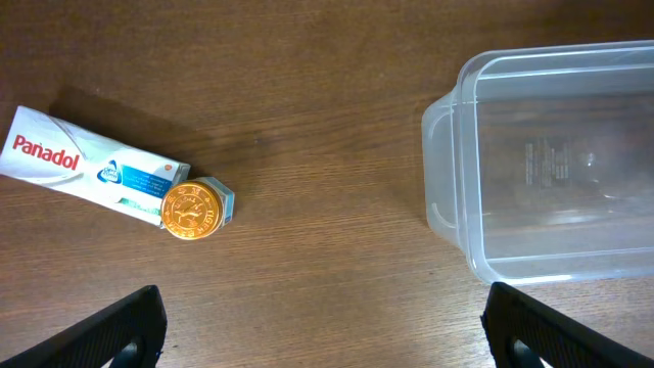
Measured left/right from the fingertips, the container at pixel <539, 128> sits 18 centimetres right.
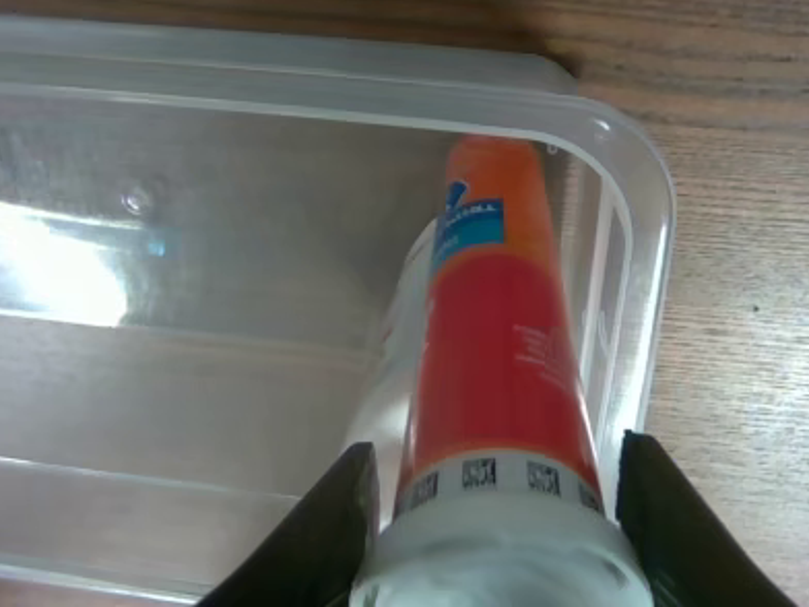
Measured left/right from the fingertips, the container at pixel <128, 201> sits 12 centimetres left.
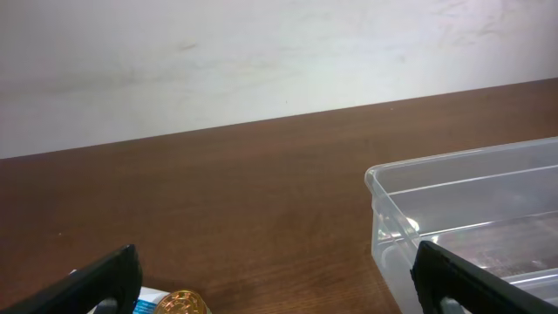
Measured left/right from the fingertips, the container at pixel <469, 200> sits 20 centimetres right.
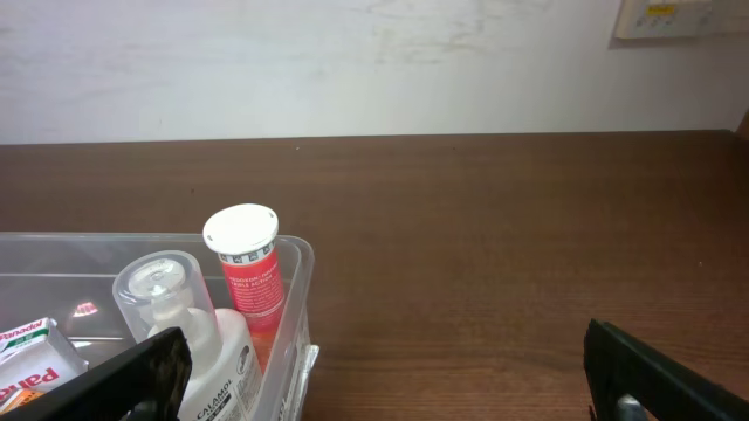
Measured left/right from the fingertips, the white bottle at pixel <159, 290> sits 10 centimetres left.
